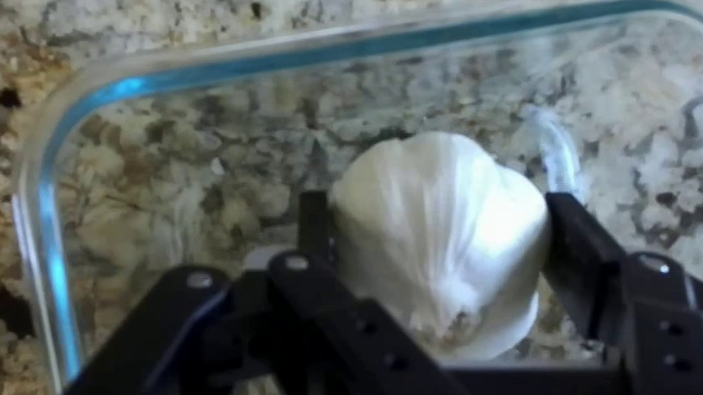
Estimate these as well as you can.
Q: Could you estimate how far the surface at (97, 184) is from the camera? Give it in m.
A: 0.188 m.
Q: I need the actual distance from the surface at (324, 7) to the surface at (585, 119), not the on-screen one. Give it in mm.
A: 89 mm.
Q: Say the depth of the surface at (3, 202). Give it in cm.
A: 18.7 cm.
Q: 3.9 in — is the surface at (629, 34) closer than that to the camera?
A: No.
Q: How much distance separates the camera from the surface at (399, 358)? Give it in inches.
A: 3.5 in.
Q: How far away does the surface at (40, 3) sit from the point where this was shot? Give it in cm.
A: 18.1 cm.
